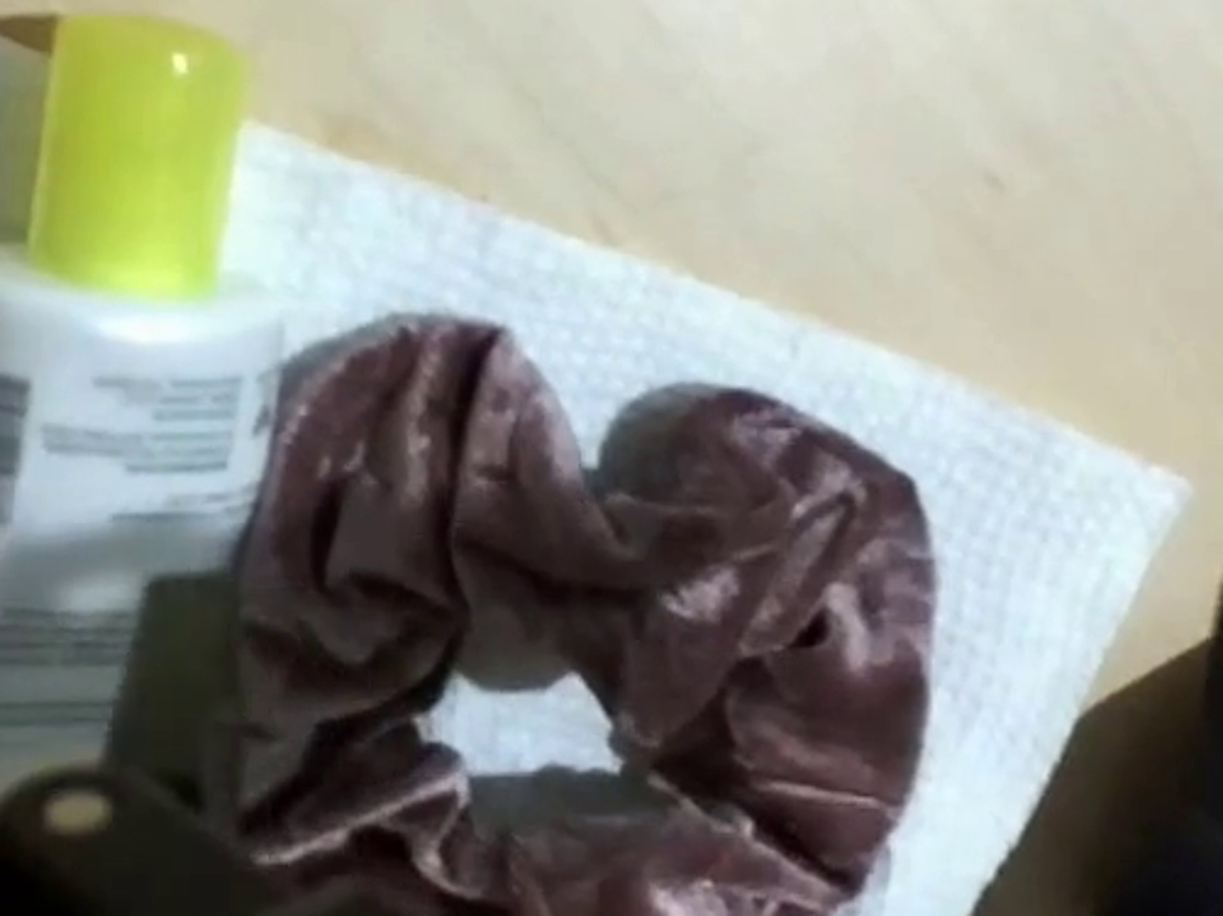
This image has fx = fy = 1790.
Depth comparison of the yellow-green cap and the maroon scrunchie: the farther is the maroon scrunchie.
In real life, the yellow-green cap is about 3.0cm long.
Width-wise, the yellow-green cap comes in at 2.1cm.
